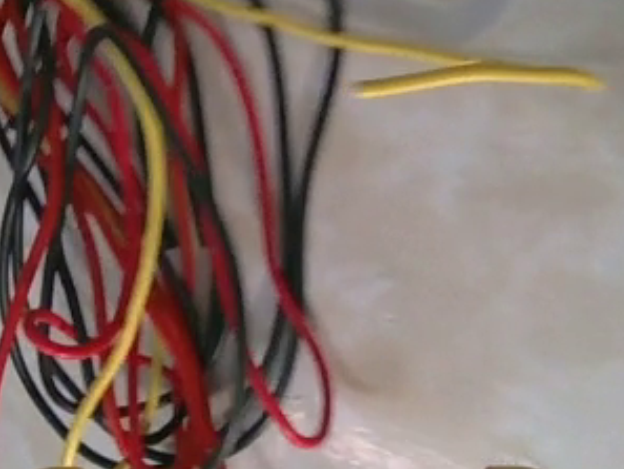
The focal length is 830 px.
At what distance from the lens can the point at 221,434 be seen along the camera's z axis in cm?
22.7

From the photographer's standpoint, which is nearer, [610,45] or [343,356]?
[610,45]

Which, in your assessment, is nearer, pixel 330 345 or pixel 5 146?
pixel 330 345

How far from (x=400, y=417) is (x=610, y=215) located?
7.4 cm

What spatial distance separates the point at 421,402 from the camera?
218 mm

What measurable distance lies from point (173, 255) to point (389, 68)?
0.083m

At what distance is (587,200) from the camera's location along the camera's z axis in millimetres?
197

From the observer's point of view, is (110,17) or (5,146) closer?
(110,17)

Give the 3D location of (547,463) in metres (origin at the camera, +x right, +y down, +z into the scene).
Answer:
(0.057, 0.056, 0.207)

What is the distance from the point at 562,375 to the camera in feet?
0.666

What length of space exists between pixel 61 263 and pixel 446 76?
12.7 centimetres

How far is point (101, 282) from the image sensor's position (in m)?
0.246

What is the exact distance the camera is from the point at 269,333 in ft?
0.766

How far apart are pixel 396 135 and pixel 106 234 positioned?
8.5 cm

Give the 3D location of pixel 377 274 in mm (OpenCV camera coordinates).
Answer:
(17, 10, 219)

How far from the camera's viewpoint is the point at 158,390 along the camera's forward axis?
0.235 metres

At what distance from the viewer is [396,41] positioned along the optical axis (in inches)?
8.30
